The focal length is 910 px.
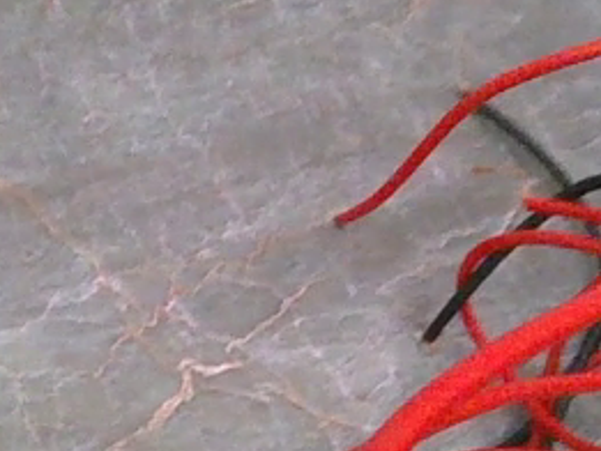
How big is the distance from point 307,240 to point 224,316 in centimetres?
3.0

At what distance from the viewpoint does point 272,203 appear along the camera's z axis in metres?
0.230

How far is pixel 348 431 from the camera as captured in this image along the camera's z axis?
0.211 metres

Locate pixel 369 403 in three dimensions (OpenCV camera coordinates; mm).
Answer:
(16, 43, 215)

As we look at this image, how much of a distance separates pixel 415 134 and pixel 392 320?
0.054m

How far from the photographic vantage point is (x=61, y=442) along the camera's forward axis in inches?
7.68

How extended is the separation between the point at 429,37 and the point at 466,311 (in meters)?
0.082

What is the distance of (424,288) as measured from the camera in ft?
0.757

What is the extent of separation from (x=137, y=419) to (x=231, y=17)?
113mm

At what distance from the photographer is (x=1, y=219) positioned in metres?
0.212

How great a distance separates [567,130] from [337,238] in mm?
78

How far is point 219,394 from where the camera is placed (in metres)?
0.208

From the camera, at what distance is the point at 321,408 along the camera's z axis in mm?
212

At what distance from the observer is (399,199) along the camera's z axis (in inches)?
9.42

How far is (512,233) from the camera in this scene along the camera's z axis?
0.229 meters

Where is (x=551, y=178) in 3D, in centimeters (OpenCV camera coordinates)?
(6.8, -1.3, 25.3)

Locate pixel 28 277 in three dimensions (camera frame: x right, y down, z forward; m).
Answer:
(-0.063, 0.012, 0.208)
